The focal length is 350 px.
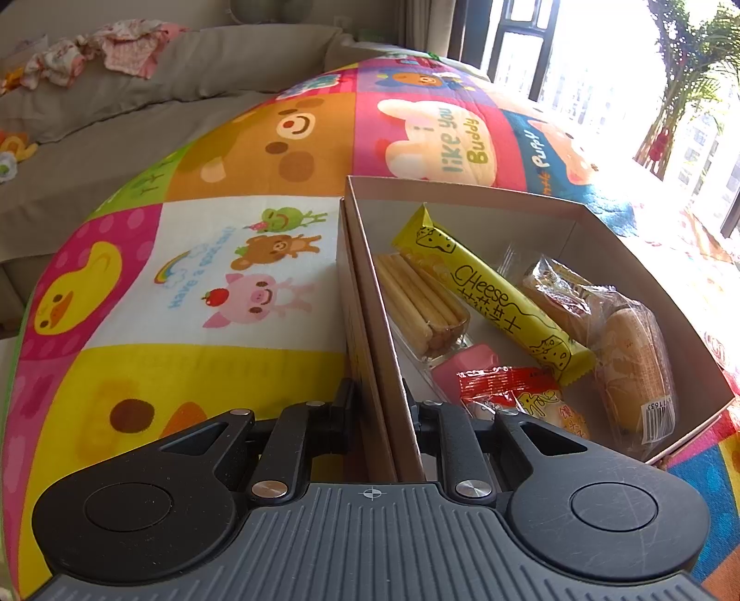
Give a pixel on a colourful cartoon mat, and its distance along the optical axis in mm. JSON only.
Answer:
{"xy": [231, 258], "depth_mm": 252}

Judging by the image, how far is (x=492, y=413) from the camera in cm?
14.7

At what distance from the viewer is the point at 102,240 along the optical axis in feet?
0.952

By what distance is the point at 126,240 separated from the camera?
0.291 meters

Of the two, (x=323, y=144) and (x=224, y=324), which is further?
(x=323, y=144)

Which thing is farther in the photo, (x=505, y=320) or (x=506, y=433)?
(x=505, y=320)

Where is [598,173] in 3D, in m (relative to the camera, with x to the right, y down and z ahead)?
(0.321, -0.187, 0.386)

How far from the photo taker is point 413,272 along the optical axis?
20.8cm

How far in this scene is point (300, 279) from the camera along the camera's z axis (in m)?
0.229

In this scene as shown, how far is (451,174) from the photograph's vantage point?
1.144 ft

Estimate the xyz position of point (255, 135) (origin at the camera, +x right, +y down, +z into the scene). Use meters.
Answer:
(-0.128, -0.189, 0.336)

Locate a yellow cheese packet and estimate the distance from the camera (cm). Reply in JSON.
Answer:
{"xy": [490, 295], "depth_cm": 18.1}

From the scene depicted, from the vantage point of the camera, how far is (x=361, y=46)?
81.4cm

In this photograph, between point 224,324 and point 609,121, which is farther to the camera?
point 609,121

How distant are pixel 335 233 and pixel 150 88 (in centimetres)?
116.8

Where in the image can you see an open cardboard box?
(463,184)

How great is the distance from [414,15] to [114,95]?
3.549 feet

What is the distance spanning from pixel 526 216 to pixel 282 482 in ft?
0.792

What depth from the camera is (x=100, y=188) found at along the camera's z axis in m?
0.527

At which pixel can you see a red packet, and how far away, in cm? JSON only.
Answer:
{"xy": [504, 389], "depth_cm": 16.0}

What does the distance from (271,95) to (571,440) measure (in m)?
1.215
